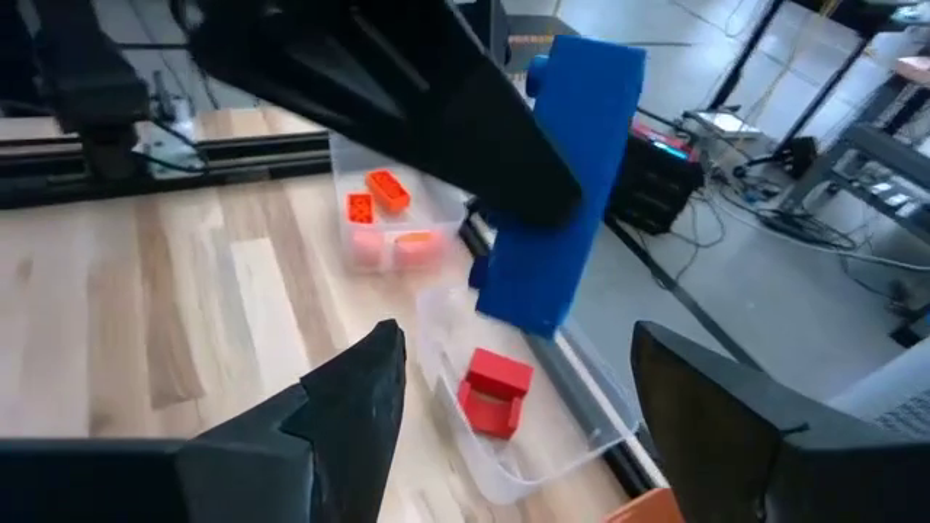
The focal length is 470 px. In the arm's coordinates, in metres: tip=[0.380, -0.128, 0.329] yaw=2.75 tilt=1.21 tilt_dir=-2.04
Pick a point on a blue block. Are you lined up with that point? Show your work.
Blue block: at (586, 82)
Going straight down, the gripper lands: below the image
Error right in the image: about 0.004 m
Error up in the image: about 0.031 m
Image right, in the arm's axes = (cos(yaw), sin(yaw)) = (cos(2.75), sin(2.75)) = (-0.924, 0.382)
Image up, in the arm's axes = (-sin(yaw), cos(yaw)) = (-0.382, -0.924)
Move = error right * image right + error up * image up = 0.004 * (-0.924, 0.382) + 0.031 * (-0.382, -0.924) = (-0.016, -0.027) m
Target = tip + move = (0.380, -0.128) + (-0.016, -0.027) = (0.364, -0.155) m
Distance to move = sqrt((-0.016)^2 + (-0.027)^2) = 0.031 m
Lined up (within 0.02 m)? 0.031 >= 0.02, so no
